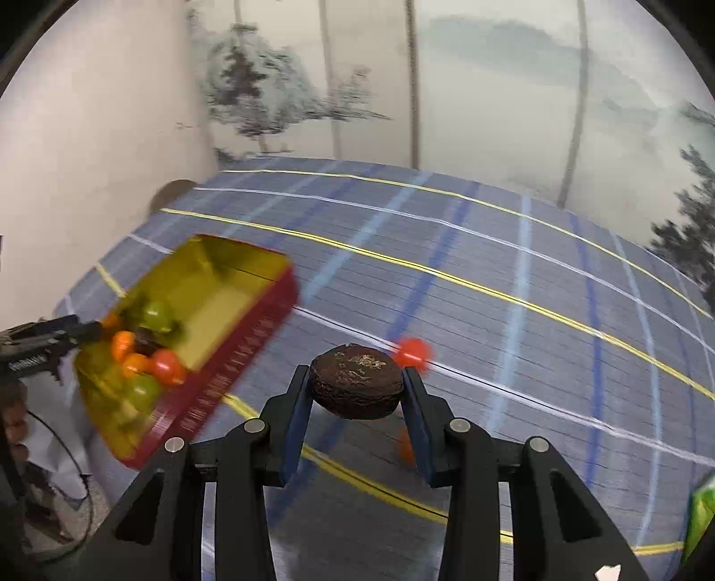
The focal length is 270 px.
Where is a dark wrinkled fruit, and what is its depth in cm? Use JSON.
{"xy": [356, 382], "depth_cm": 10.5}
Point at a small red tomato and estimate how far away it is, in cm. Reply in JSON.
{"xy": [413, 351], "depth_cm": 19.6}
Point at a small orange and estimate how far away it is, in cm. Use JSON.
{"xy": [135, 364], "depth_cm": 19.3}
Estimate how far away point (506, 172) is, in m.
0.672
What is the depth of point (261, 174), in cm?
57.7
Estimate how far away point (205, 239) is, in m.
0.303
